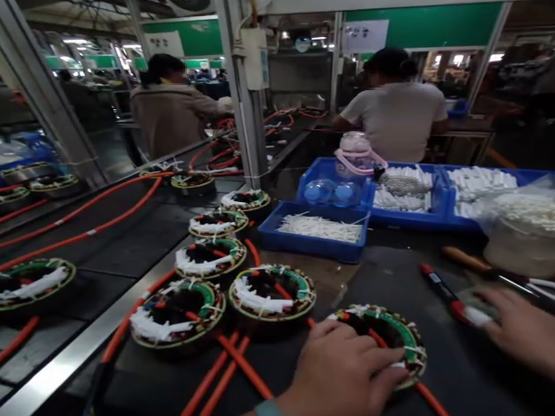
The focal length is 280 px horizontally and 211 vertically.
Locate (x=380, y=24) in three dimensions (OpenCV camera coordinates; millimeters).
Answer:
(647, -1531, 1700)

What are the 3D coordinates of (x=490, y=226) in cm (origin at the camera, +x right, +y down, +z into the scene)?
(37.8, 4.4, 48.3)

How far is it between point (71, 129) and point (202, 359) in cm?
85.9

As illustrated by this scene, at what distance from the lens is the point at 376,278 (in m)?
0.478

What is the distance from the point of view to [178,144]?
1.713 m

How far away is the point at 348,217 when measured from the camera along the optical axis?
0.590 m

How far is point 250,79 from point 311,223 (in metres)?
0.407

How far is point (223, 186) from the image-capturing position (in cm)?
89.9

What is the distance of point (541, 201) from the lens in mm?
401

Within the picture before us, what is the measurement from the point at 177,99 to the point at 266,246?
56.96 inches

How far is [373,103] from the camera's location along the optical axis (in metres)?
1.233

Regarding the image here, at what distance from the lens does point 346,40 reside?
1679 millimetres

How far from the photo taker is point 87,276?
1.741ft

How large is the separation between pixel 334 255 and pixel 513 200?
30.7 centimetres

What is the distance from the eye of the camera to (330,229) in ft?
1.920

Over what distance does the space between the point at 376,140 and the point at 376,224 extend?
900 millimetres

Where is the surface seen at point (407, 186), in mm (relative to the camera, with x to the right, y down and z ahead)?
(325, -71, 688)

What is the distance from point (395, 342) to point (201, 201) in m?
0.646
